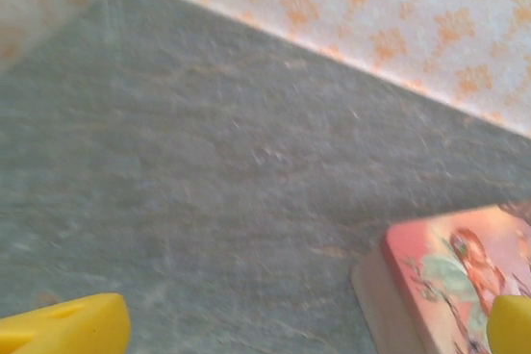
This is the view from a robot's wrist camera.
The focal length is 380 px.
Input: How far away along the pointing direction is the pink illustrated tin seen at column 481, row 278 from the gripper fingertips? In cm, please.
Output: 16.4 centimeters
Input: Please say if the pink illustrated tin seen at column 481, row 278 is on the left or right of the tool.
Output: right
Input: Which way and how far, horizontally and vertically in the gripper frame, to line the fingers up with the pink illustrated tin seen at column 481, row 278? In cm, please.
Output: right by 13.7 centimeters / down by 13.2 centimeters
